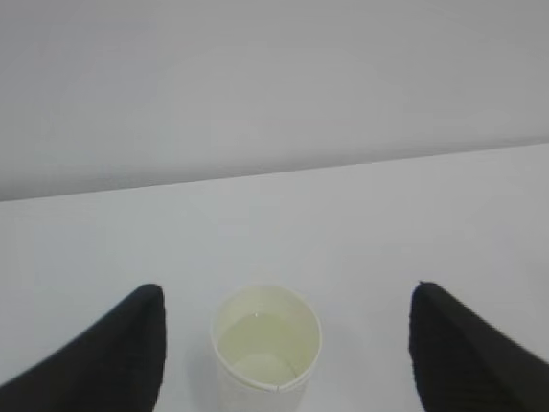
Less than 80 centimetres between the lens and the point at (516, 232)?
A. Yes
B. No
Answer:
A. Yes
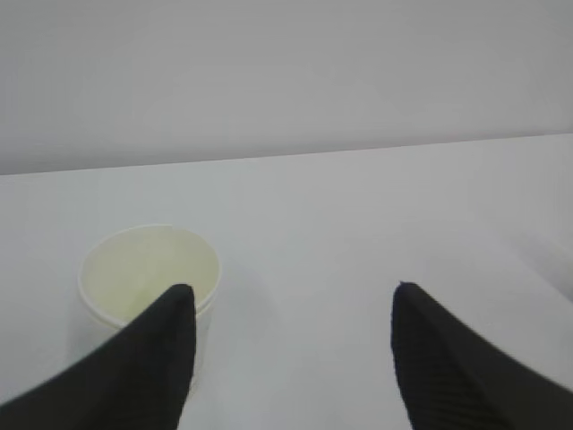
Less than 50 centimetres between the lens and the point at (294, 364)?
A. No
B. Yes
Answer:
B. Yes
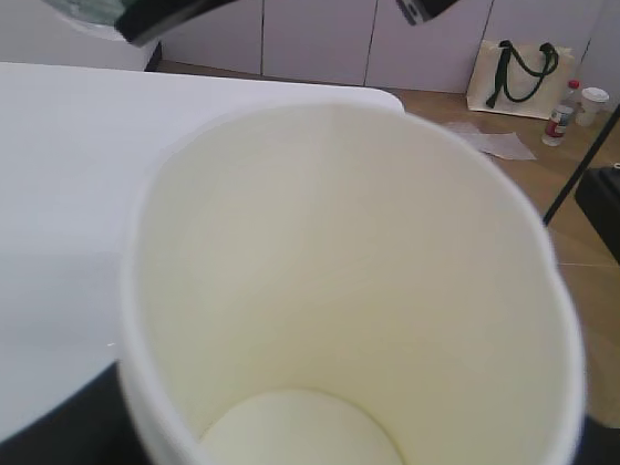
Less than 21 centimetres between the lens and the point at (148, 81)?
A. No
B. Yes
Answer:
A. No
